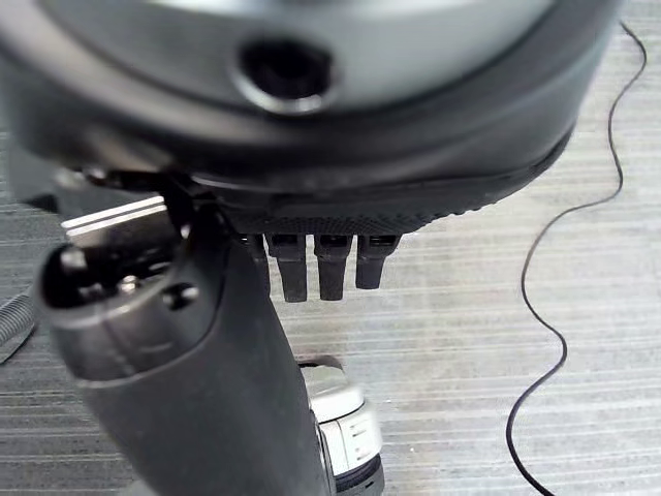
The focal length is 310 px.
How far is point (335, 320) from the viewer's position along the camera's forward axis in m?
0.682

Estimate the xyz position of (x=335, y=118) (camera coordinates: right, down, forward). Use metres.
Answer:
(0.001, -0.025, 0.055)

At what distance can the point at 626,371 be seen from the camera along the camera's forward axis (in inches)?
23.98

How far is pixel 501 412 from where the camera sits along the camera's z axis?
62.7 centimetres

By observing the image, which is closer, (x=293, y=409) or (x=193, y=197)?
(x=193, y=197)

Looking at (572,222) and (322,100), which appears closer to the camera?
(322,100)

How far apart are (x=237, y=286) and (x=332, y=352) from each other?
64.5cm

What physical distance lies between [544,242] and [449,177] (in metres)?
0.717

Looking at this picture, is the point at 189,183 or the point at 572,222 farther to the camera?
the point at 572,222

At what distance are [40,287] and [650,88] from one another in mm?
1032

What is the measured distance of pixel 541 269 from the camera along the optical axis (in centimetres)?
64.5

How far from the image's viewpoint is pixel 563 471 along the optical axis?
23.88 inches

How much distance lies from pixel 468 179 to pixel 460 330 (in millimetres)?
648

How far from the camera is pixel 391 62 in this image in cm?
5.0

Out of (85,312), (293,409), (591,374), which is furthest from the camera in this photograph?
(591,374)

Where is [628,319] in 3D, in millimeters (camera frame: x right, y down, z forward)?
(595, 120, 618)

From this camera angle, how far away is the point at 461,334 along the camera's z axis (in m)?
0.649

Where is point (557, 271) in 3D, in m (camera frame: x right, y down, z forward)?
(0.467, 0.025, 0.642)

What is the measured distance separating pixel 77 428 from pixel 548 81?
88.3 cm

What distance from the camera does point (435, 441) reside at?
2.091 feet

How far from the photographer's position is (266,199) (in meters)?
0.069

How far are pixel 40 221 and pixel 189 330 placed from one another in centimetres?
89.3

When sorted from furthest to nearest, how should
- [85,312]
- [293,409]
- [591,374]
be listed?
1. [591,374]
2. [293,409]
3. [85,312]
